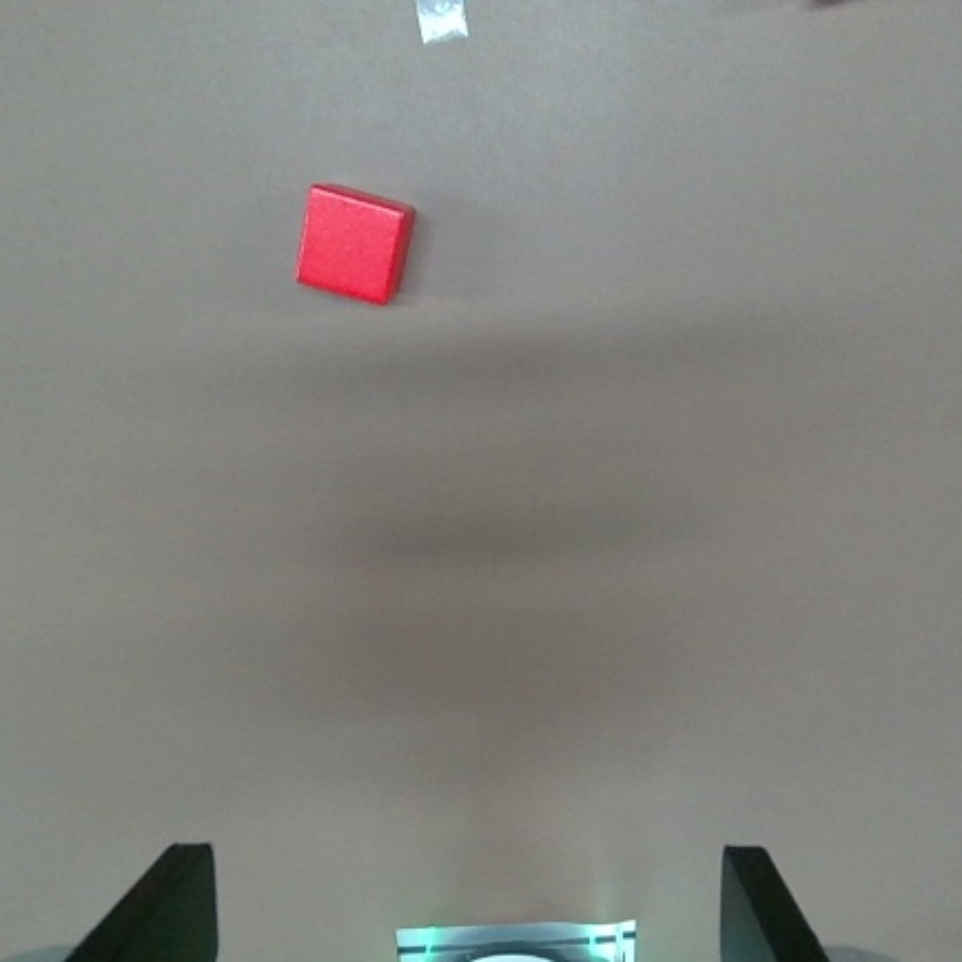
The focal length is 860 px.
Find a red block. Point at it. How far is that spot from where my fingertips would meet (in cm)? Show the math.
Where the fingertips would meet: at (471, 866), depth ≈ 16.4 cm
Red block: at (353, 249), depth ≈ 44.1 cm
Ahead = object depth - fingertip depth = 44.1 - 16.4 = 27.7 cm
Right of the fingertips ≈ -7.8 cm
Down from the fingertips ≈ -21.3 cm
Distance = sqrt(ahead^2 + right^2 + down^2) = sqrt(27.7^2 + (-7.8)^2 + (-21.3)^2) = 35.8 cm
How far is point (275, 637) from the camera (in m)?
0.58
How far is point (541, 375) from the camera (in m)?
0.51
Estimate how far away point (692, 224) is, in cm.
48.1
